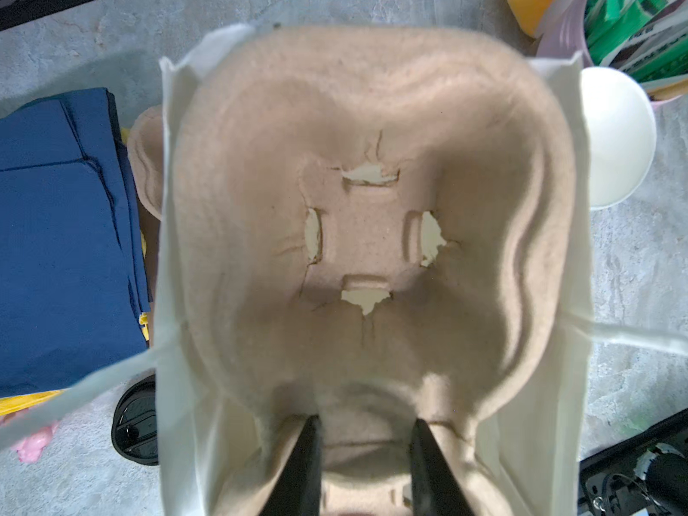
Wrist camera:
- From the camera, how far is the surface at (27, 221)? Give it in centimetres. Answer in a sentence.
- By my estimate, the surface at (27, 221) is 28.9 centimetres from the camera.
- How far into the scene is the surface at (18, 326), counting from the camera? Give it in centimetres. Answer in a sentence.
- Measured from the camera, the surface at (18, 326) is 29.0 centimetres away.
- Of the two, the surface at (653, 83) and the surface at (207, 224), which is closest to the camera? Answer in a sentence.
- Of the surface at (653, 83) and the surface at (207, 224), the shallower in depth is the surface at (207, 224).
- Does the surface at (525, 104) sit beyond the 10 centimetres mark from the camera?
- No.
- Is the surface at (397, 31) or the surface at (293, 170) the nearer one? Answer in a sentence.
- Looking at the surface at (397, 31) and the surface at (293, 170), the camera sits closer to the surface at (397, 31).
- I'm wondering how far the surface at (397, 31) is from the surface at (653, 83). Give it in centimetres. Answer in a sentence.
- Between the surface at (653, 83) and the surface at (397, 31), the distance is 27.7 centimetres.
